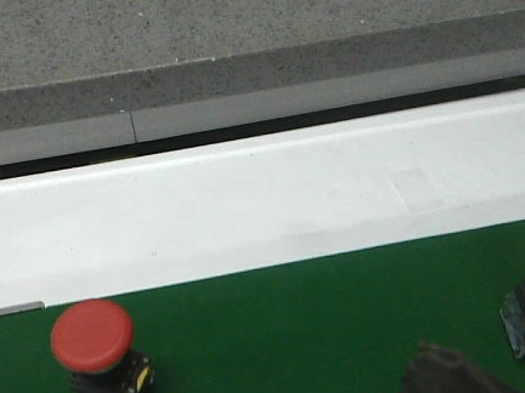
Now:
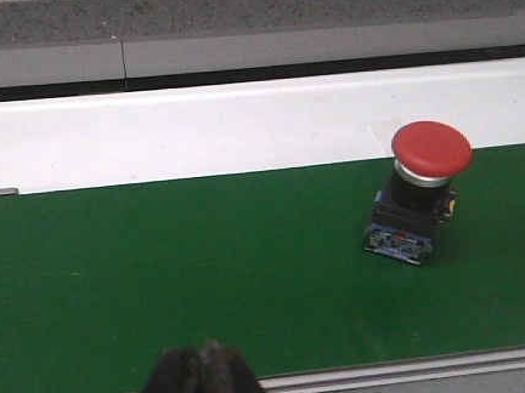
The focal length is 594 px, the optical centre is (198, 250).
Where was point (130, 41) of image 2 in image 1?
[139, 111]
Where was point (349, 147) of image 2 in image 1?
[370, 204]
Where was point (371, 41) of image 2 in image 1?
[385, 86]
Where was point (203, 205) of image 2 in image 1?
[230, 309]
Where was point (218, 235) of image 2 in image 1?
[247, 344]
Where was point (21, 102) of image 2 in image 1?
[34, 176]
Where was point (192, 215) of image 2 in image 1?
[219, 321]
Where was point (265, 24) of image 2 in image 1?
[275, 83]
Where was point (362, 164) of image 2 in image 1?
[389, 249]
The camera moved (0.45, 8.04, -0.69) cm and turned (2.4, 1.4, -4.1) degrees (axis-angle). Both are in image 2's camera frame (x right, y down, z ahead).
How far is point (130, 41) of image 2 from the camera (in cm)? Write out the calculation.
Same point in image 1: (139, 111)
Lens distortion: small
Without the rotation = (139, 111) rotated by (-2.4, -1.4, 4.1) degrees = (134, 132)
Shift in y = 132 − 41 = 91 px
Pixels from centre = 132 − 250 = -118 px
Depth = (focal length × move down − pixels from centre × move ahead) ÷ shift = (594 × 8.04 − (-118) × (-0.69)) ÷ 91 = (4775.76 − 81.42) ÷ 91 = 4694.34 ÷ 91 = 51.6 cm
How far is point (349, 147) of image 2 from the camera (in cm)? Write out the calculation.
Same point in image 1: (370, 204)
Lens distortion: small
Without the rotation = (370, 204) rotated by (-2.4, -1.4, 4.1) degrees = (356, 241)
Shift in y = 241 − 147 = 94 px
Pixels from centre = 241 − 250 = -9 px
Depth = (focal length × move down − pixels from centre × move ahead) ÷ shift = (594 × 8.04 − (-9) × (-0.69)) ÷ 94 = (4775.76 − 6.21) ÷ 94 = 4769.55 ÷ 94 = 50.7 cm
